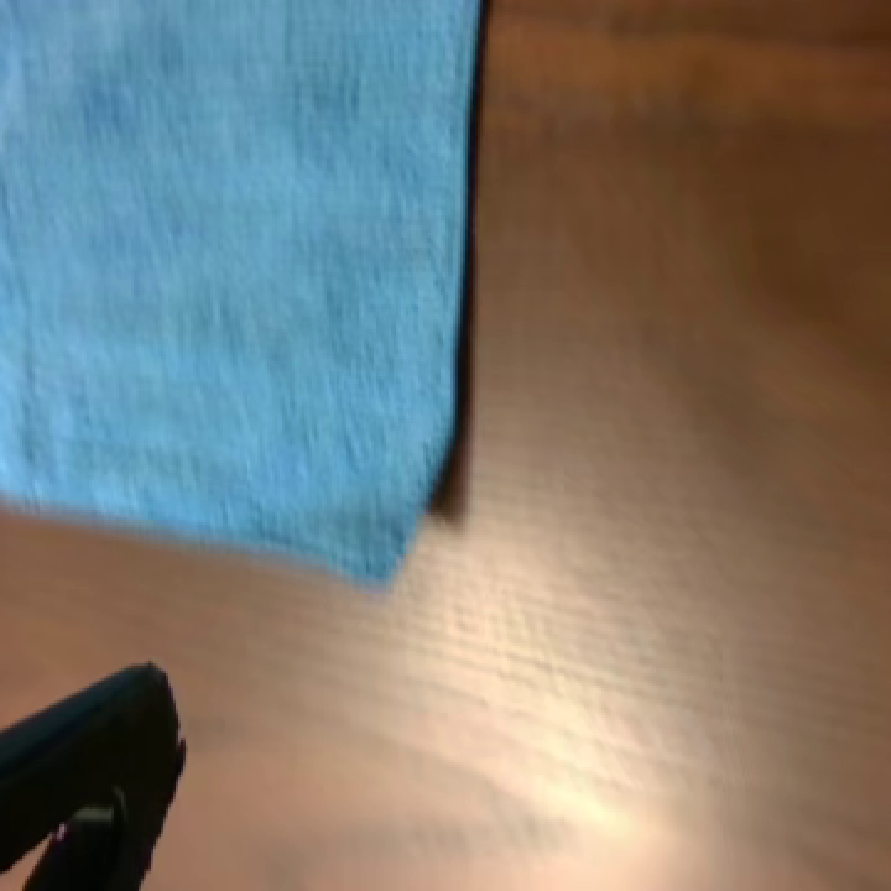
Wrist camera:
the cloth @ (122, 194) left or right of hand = left
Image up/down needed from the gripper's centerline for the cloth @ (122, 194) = up
